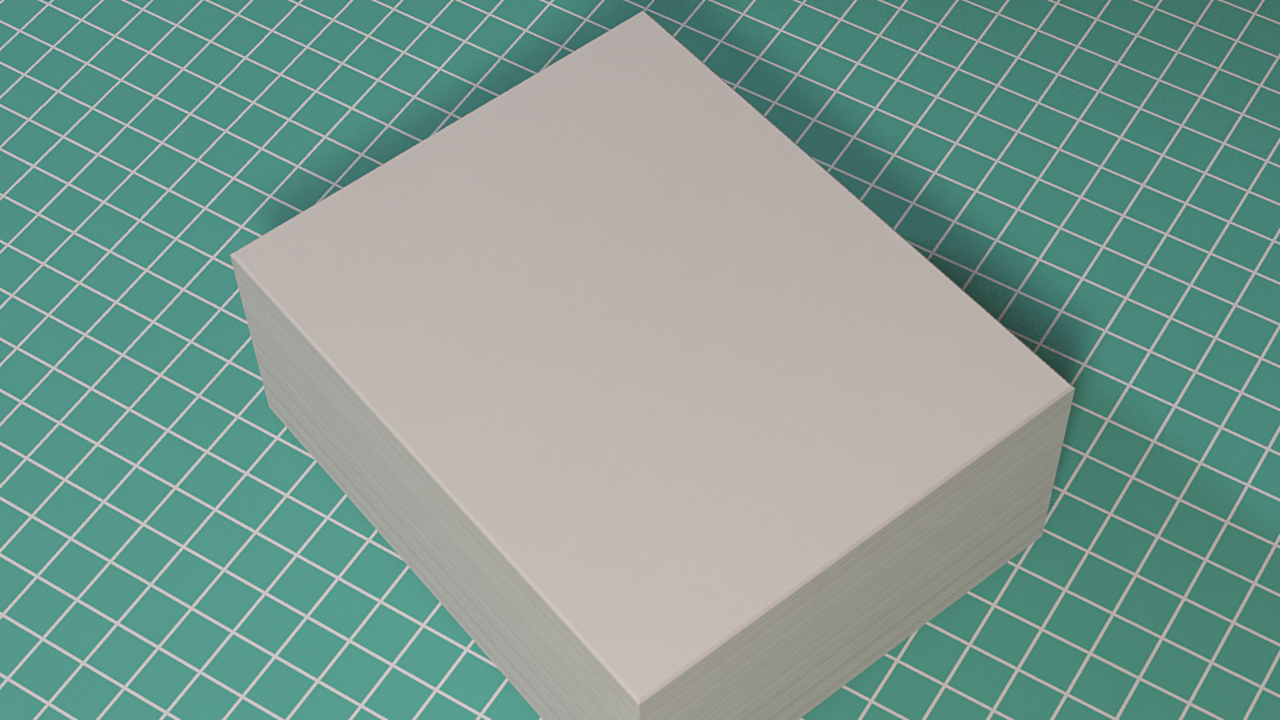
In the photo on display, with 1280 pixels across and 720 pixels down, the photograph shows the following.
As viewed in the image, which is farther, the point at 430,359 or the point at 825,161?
the point at 825,161

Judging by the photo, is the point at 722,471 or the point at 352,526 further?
the point at 352,526

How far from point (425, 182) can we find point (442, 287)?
0.035 metres

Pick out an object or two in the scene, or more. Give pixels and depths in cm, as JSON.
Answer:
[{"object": "box", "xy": [652, 393], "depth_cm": 55.3}]

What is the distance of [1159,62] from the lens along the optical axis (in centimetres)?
70.4

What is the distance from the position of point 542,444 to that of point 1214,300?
21.4cm

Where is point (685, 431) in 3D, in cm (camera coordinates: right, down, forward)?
(1.1, 1.7, 54.6)

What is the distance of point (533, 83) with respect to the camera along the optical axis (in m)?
0.613

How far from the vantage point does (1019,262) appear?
66.0 cm

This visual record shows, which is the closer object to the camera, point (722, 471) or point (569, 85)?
point (722, 471)

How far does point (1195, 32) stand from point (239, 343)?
11.92 inches

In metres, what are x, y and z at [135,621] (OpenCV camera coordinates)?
(-0.129, 0.067, 0.596)

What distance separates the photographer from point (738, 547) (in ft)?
1.729

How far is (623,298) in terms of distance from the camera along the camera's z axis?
570mm

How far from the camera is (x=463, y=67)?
70.9cm

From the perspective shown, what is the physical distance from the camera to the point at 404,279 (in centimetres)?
57.5

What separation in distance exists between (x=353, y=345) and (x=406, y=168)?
0.187ft

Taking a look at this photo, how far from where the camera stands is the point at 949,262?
660 millimetres
